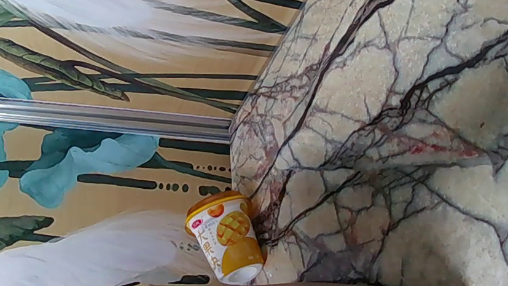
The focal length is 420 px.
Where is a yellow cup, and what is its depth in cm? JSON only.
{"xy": [229, 241], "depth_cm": 52.7}
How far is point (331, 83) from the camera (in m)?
0.406
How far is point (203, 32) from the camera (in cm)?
57.7
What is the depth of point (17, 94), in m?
0.700
